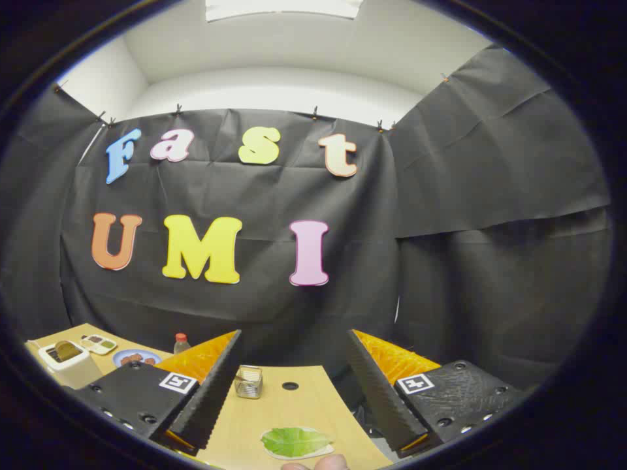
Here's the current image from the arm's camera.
the surface at (x=273, y=354) distance from lens (inches) = 30.8
more remote of the red-capped bottle and the surface at (x=264, y=223) = surface at (x=264, y=223)
camera range to the surface at (x=129, y=203) (inches) = 28.0
pixel of the small metal holder = (x=249, y=382)
